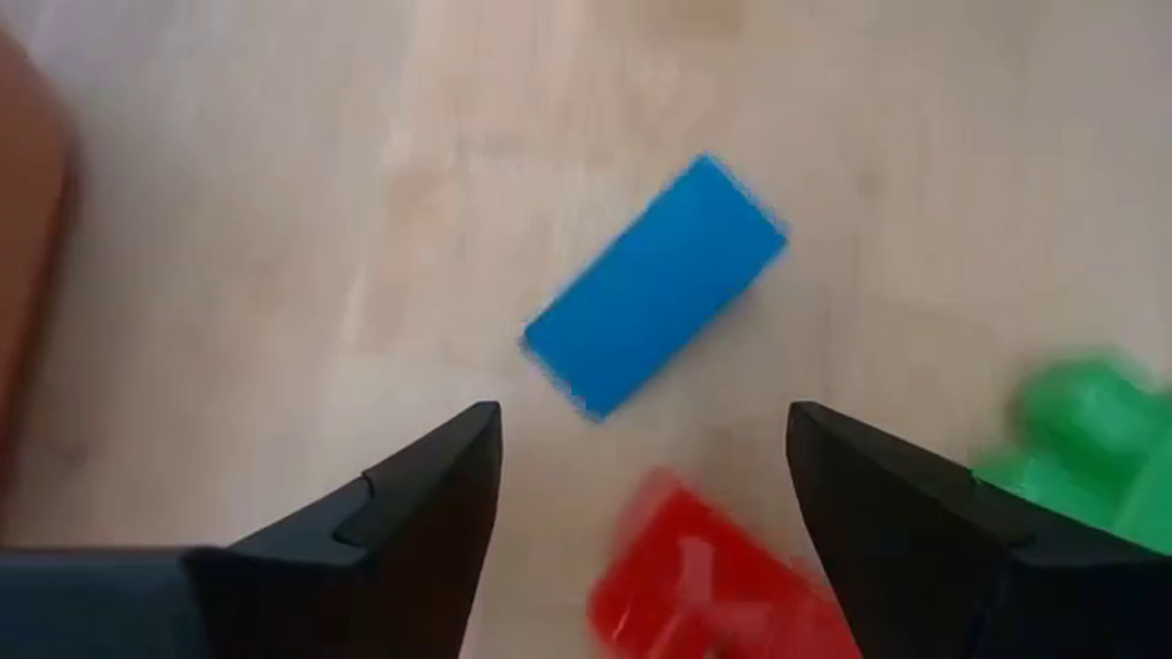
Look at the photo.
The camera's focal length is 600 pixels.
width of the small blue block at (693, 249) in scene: 28 mm
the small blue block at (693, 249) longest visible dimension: 62 mm
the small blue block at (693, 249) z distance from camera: 138 mm
